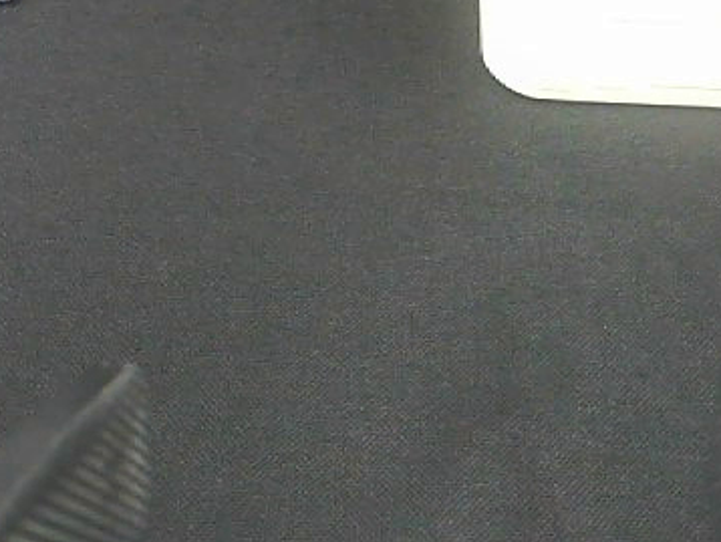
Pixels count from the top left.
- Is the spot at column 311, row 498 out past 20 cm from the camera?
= Yes
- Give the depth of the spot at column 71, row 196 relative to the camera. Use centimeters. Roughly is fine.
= 44
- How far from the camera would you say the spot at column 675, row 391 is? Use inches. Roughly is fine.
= 15
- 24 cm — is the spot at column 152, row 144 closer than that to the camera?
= No
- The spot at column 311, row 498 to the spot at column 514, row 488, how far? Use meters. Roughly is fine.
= 0.07
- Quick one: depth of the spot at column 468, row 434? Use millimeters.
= 382
